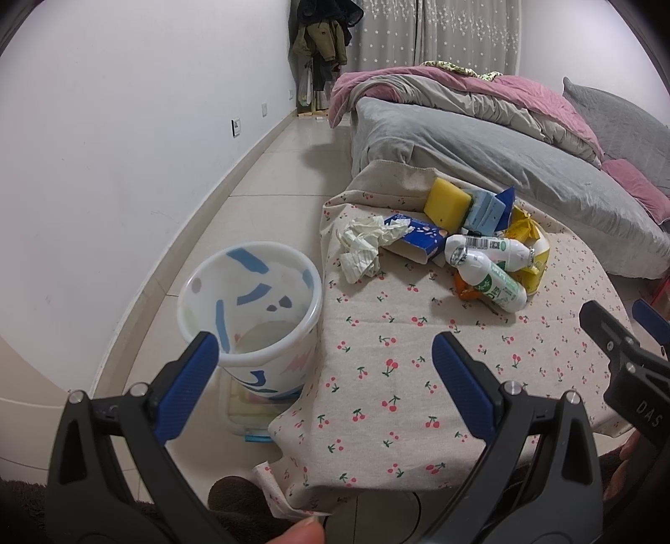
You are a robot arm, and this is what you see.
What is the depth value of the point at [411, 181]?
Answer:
14.4 inches.
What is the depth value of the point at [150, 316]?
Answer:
23.4 inches.
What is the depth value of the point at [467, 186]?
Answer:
14.1 inches.
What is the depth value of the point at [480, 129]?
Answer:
24.6 inches.
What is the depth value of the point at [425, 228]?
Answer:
12.3 inches.
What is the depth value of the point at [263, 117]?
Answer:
56.7 inches.
